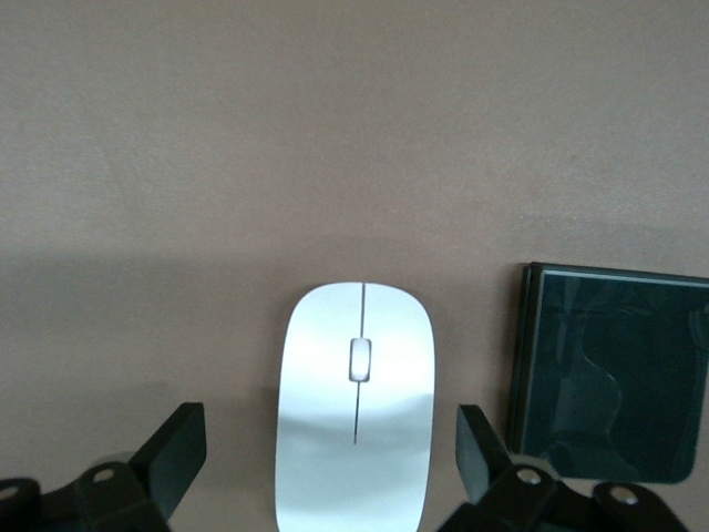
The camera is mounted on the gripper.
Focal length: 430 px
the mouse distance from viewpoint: 15.0 cm
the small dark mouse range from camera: Not in view
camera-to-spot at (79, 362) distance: 17.2 cm
